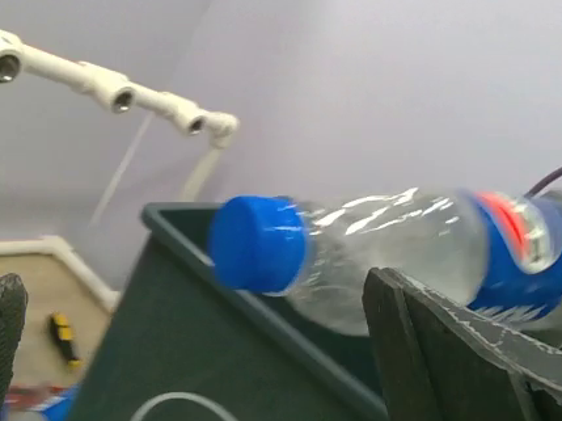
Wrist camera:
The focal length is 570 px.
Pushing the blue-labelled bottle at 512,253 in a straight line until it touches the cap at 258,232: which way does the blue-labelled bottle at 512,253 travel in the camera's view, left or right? left
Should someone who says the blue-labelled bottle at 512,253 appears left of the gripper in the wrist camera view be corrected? yes
